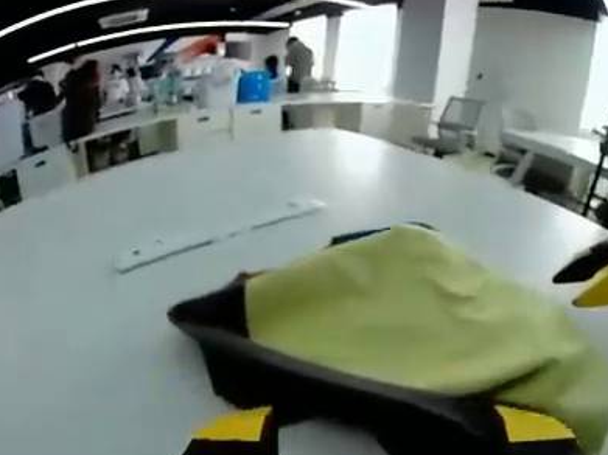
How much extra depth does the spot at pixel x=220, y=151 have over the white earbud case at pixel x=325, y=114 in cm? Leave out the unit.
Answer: Not in frame
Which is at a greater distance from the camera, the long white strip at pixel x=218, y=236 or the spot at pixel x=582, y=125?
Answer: spot at pixel x=582, y=125
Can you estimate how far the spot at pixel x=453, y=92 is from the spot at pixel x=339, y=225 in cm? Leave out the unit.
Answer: 413.9
